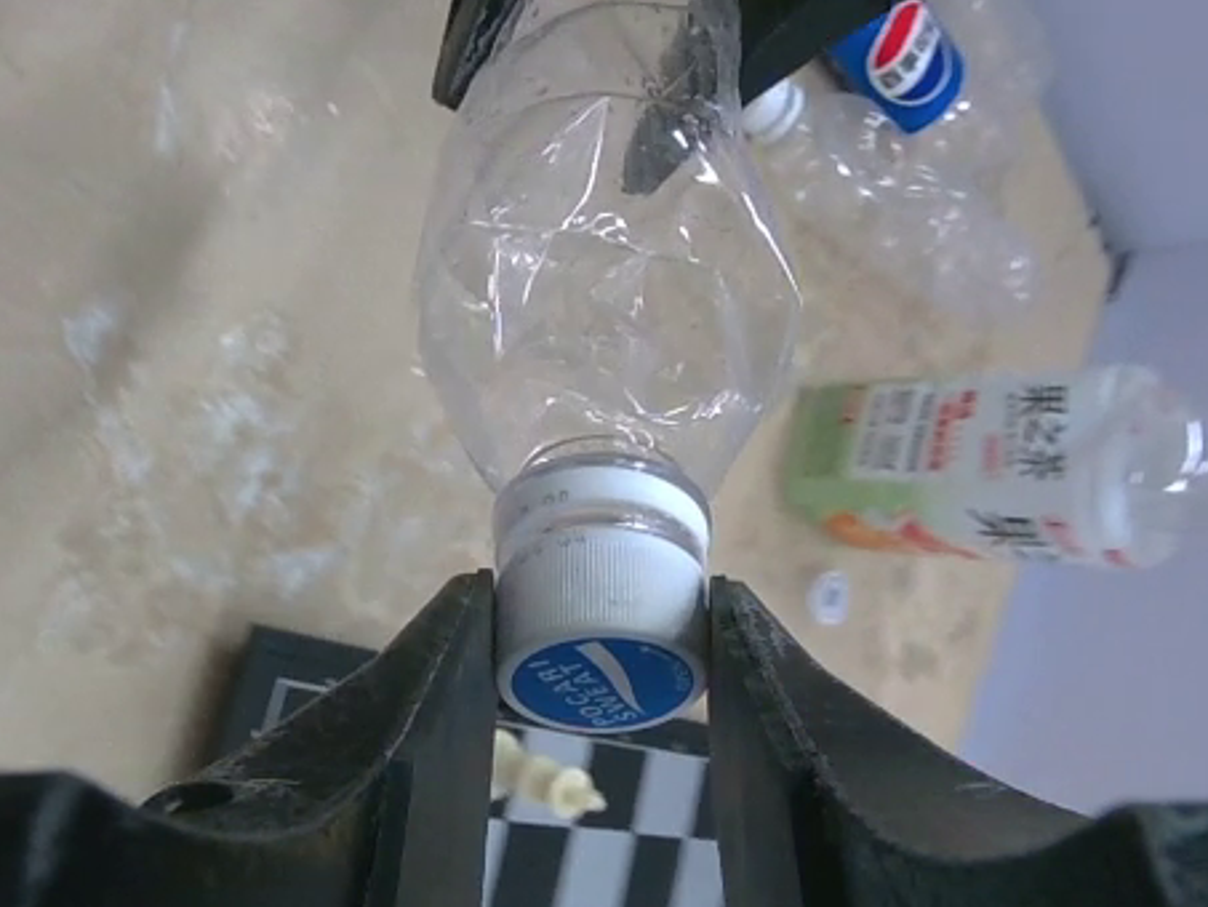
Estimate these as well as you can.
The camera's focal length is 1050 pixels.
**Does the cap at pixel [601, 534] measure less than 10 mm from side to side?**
no

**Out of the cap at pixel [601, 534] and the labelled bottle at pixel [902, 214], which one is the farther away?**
I think the labelled bottle.

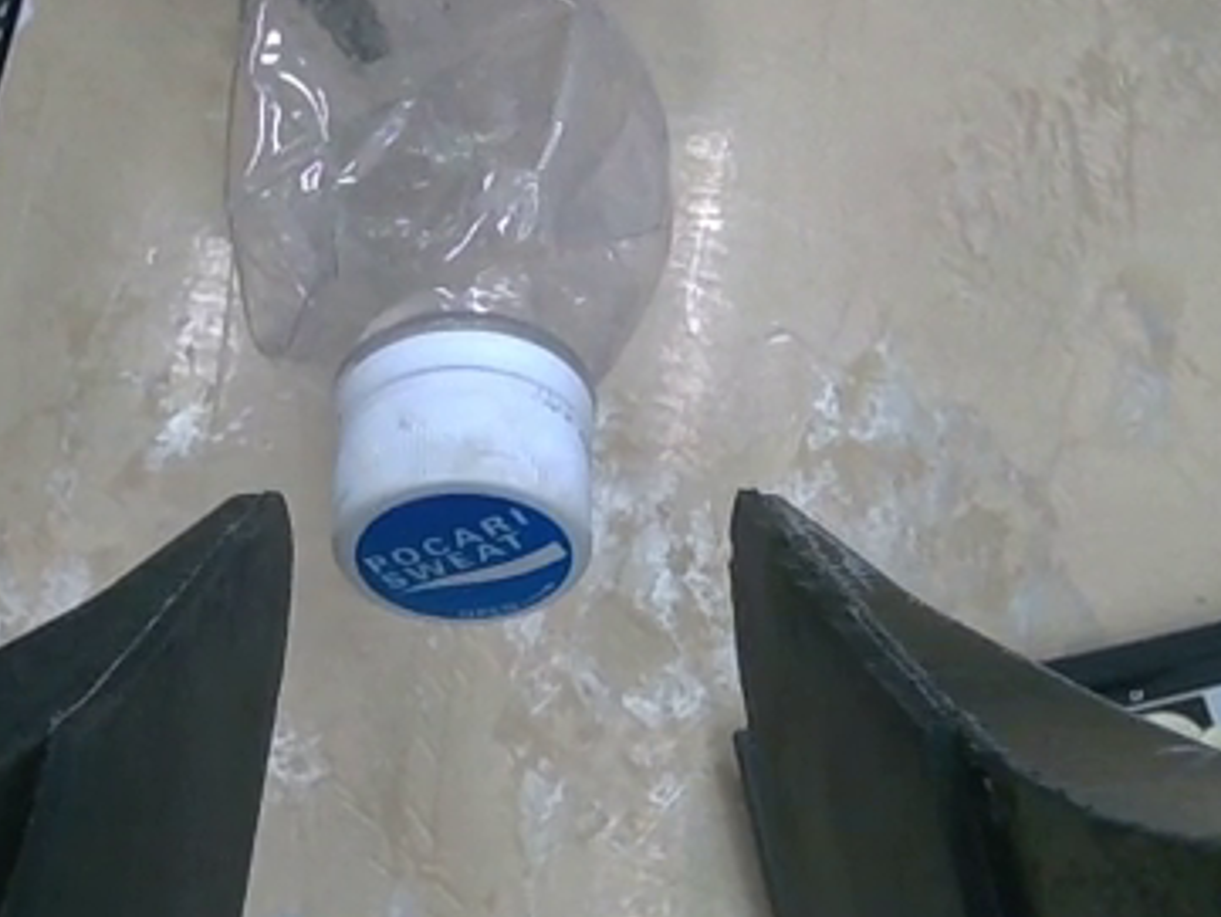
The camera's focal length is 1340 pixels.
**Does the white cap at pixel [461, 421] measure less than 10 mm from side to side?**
no

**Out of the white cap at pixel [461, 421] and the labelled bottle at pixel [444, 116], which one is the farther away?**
I think the labelled bottle.

